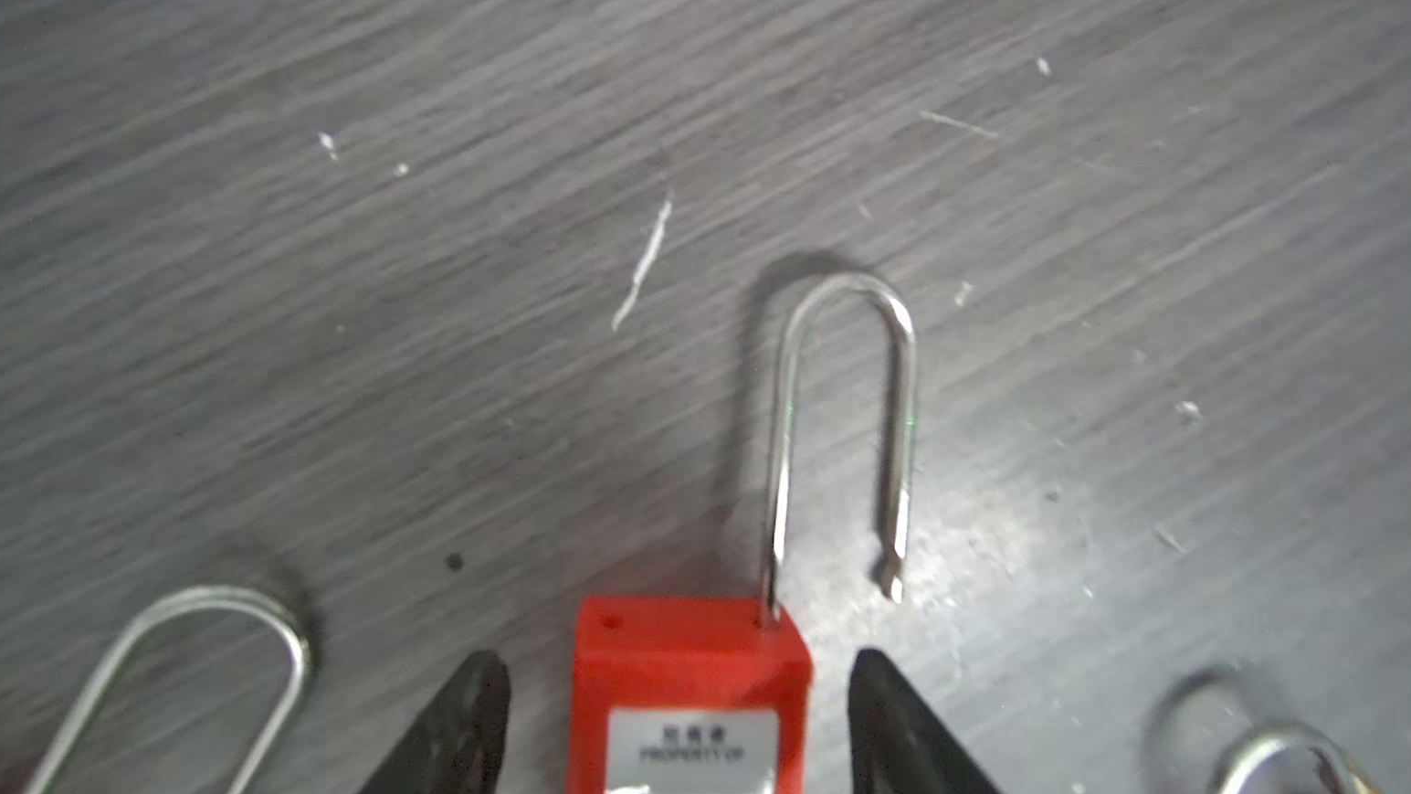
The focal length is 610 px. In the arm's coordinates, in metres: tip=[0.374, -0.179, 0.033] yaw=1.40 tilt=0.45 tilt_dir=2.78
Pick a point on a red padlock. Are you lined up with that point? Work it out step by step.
Red padlock: at (687, 765)
Going straight down, the gripper lands at: (662, 676)
Gap right in the picture ≈ 0.005 m
Gap up in the picture ≈ -0.014 m
Picture right, in the arm's axes = (cos(yaw), sin(yaw)) = (cos(1.40), sin(1.40)) = (0.170, 0.985)
Picture up, in the arm's axes = (-sin(yaw), cos(yaw)) = (-0.985, 0.170)
Move = gap right × picture right + gap up × picture up = 0.005 × (0.170, 0.985) + (-0.014) × (-0.985, 0.170) = (0.015, 0.003) m
Target = tip + move = (0.374, -0.179) + (0.015, 0.003) = (0.389, -0.176) m
Length of the move = √(0.015² + 0.003²) = 0.015 m
Lined up (within 0.02 m)? 0.015 < 0.02, so yes
